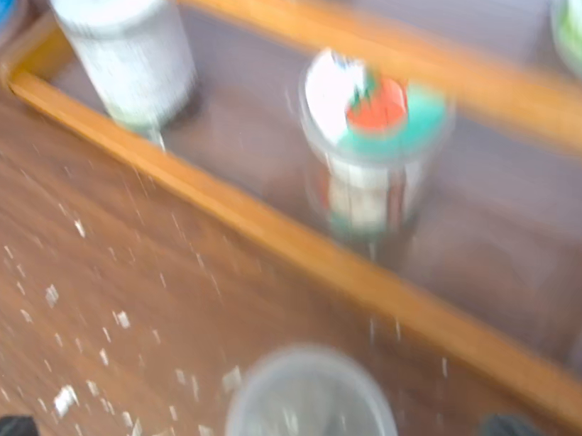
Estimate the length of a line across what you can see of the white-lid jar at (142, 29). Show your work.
True size ≈ 7.8 cm
Edge pixels: (81, 62), (178, 10)
Apparent size = √((178 − 81)² + (62 − 10)²) = 110 px
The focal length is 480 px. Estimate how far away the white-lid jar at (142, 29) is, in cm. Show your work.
Depth = focal length × true size ÷ apparent size = 480 × 7.8 ÷ 110 = 34.0 cm
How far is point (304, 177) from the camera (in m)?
0.366
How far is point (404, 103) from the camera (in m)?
0.258
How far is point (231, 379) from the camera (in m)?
0.298
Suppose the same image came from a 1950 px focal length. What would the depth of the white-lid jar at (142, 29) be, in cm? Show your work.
Depth = focal length × true size ÷ apparent size = 1950 × 7.8 ÷ 110 = 138.3 cm
